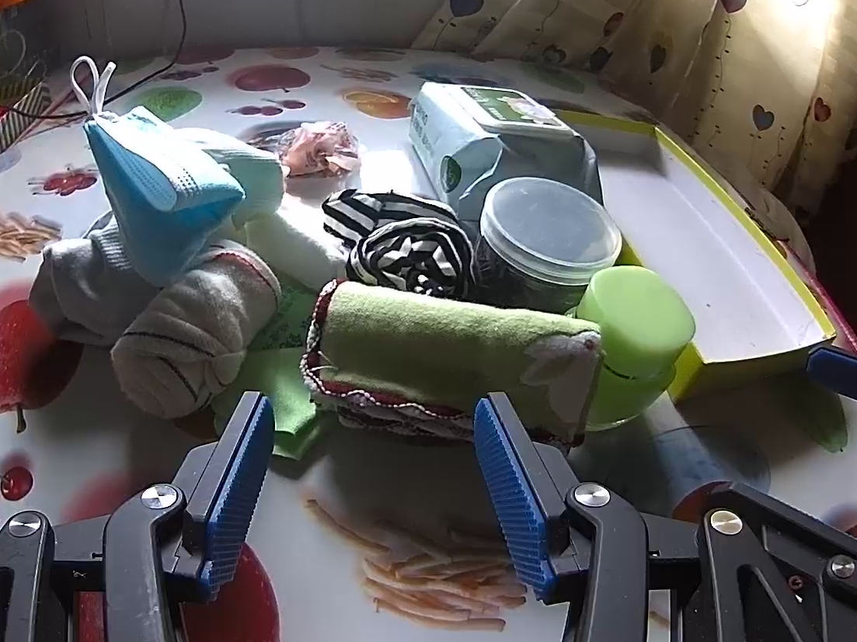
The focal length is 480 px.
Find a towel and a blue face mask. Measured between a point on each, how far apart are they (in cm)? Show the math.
Towel: pixel (401, 362), depth ≈ 17.5 cm
Blue face mask: pixel (168, 194), depth ≈ 15.7 cm
Offset in the image plane ≈ 10.3 cm
Depth offset = 17.5 − 15.7 = 1.8 cm
Straight-line distance = √(offset in the image plane² + depth offset²) = √(10.3² + 1.8²) = 10.5 cm
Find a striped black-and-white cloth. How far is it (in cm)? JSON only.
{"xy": [409, 243], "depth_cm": 22.9}
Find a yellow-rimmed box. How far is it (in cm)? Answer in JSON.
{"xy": [759, 320], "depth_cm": 25.1}
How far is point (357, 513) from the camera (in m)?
0.168
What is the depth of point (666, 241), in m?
0.307
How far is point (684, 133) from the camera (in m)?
0.751
